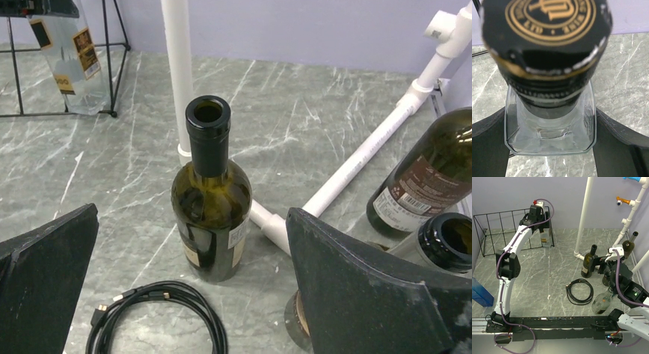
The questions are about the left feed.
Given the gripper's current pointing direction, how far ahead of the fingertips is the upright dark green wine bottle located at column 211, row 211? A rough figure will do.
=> 7 cm ahead.
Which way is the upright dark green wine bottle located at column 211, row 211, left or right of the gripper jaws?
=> Going by the photo, right.
